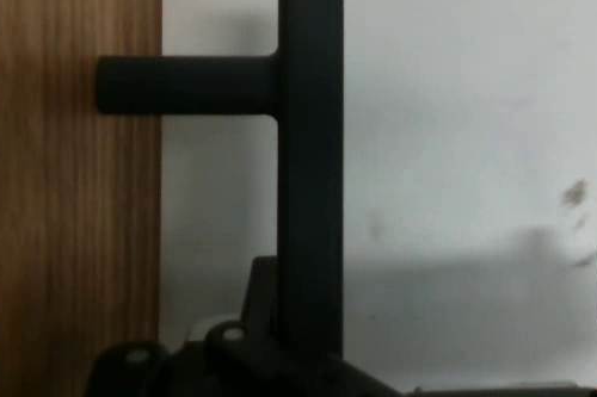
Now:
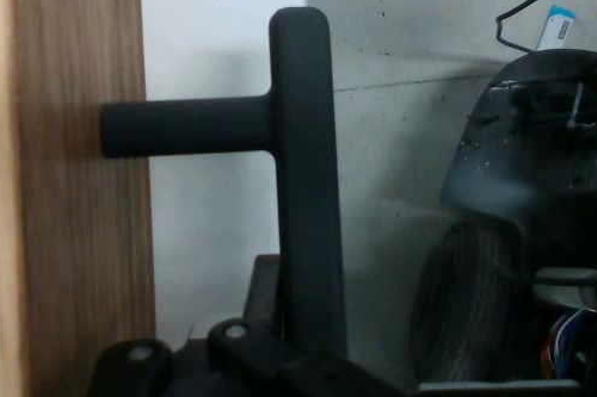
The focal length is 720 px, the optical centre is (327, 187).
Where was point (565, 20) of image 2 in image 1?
out of view
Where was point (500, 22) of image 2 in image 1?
out of view
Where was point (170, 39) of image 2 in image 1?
out of view
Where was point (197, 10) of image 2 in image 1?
out of view
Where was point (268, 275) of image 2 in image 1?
on the gripper
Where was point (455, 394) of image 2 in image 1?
on the gripper
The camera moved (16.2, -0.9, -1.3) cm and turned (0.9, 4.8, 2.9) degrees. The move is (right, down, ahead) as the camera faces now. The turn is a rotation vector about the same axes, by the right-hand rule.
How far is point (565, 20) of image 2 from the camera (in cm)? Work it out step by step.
Match in image 1: out of view, so can't triangulate
Estimated depth ≈ 80.8 cm
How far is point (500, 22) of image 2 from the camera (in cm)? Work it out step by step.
Match in image 1: out of view, so can't triangulate
Estimated depth ≈ 79.6 cm
